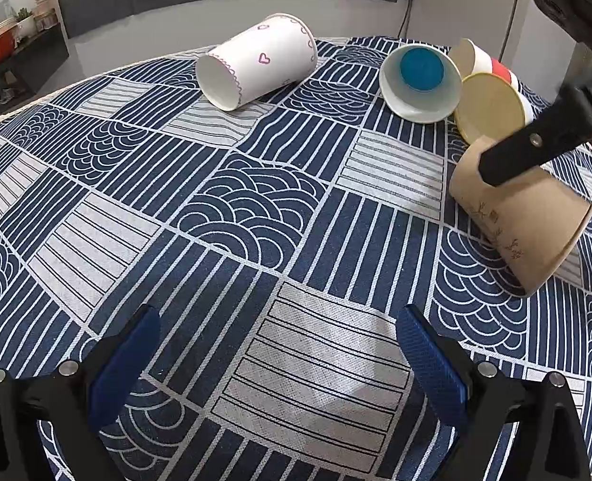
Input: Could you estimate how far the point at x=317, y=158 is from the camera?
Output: It's roughly 0.196 m from the lens.
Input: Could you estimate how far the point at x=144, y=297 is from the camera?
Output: It's roughly 0.129 m from the lens.
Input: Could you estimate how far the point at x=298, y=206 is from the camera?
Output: It's roughly 0.170 m from the lens.
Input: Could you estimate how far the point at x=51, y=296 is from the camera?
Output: It's roughly 0.121 m from the lens.
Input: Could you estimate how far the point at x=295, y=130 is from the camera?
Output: It's roughly 0.213 m from the lens.
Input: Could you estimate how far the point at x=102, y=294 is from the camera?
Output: It's roughly 0.127 m from the lens.
